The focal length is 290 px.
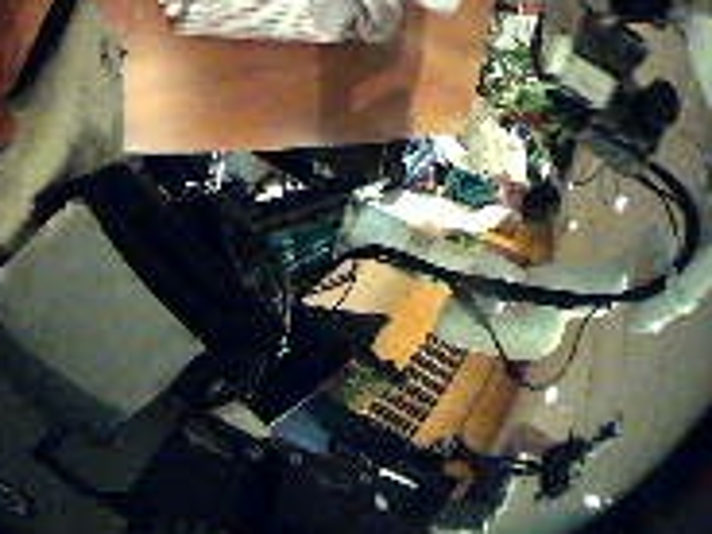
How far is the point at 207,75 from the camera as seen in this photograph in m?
0.15

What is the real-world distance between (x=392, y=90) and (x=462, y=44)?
373mm

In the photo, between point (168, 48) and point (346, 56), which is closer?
point (168, 48)

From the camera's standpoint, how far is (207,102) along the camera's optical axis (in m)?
0.16

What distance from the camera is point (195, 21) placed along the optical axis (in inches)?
4.18

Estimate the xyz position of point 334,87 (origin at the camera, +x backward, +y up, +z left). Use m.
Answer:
(-0.265, 0.179, 0.017)

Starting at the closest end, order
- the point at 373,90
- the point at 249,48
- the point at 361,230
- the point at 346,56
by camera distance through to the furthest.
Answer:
1. the point at 249,48
2. the point at 346,56
3. the point at 373,90
4. the point at 361,230

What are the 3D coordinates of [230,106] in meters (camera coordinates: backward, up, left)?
(-0.180, 0.110, 0.092)

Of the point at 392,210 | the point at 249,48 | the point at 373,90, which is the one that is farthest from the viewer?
the point at 392,210

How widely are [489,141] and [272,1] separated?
1.30 m

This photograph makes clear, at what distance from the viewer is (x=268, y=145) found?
0.24 meters

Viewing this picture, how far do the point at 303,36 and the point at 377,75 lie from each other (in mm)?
167

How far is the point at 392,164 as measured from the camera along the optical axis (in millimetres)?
987

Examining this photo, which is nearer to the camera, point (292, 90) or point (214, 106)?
point (214, 106)

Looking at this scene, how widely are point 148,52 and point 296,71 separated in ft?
0.44

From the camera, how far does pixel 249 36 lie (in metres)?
0.15

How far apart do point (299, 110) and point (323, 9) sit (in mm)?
98

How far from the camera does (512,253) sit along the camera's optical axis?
655.4 cm

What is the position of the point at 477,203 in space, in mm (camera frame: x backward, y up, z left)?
(-1406, 250, -579)

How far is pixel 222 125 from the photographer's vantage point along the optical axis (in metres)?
0.19

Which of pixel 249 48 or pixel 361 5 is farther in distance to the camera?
pixel 361 5

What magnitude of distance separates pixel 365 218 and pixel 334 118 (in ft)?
1.01

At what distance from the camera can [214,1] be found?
0.10 metres
